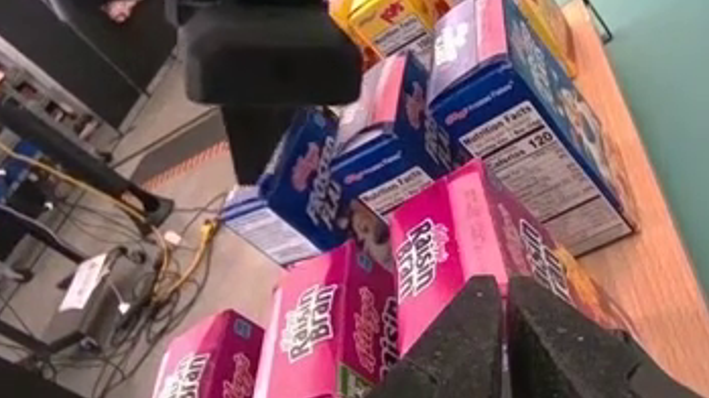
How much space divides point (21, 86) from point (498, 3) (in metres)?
5.57

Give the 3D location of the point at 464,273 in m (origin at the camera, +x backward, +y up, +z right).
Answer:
(-0.192, -0.022, 0.033)

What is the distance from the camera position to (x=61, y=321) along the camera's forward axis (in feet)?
11.23

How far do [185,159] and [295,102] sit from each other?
408.9 cm

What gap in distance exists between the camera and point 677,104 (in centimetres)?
40.3

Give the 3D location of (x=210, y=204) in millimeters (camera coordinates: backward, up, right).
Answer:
(-3474, -25, -717)

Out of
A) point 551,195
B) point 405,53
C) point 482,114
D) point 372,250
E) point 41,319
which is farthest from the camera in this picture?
point 41,319

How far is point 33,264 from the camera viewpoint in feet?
13.94

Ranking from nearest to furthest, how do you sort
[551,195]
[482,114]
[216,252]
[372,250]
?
[482,114] → [551,195] → [372,250] → [216,252]

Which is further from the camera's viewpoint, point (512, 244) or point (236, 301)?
point (236, 301)

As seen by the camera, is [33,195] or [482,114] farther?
[33,195]

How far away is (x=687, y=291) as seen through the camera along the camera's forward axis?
0.27 m

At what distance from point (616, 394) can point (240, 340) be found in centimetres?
23.7

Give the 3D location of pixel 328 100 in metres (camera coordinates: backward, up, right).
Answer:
(-0.240, 0.035, -0.009)

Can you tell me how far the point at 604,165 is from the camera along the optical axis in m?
0.31

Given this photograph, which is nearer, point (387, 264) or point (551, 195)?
point (551, 195)

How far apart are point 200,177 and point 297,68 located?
144.91 inches

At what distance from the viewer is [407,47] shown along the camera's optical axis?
43.1cm

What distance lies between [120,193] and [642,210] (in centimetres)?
369.4

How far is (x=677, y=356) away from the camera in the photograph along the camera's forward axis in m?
0.26

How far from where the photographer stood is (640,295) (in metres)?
0.29

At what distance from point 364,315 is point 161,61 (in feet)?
19.39

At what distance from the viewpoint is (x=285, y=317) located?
246 mm
